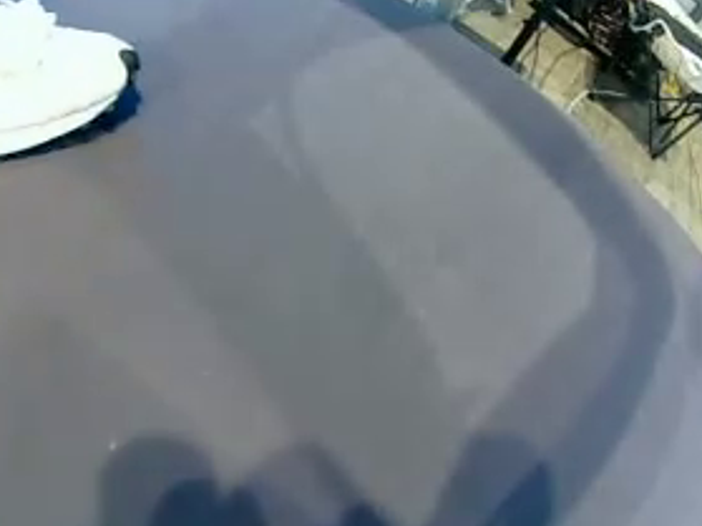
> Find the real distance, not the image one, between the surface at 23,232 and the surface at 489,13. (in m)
approximately 2.182 m
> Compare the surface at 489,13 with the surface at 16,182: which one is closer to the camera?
the surface at 16,182
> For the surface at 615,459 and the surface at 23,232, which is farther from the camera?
the surface at 615,459
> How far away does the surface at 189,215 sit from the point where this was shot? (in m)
approximately 0.366 m
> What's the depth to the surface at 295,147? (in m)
approximately 0.418 m
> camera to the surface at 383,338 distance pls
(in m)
approximately 0.365 m
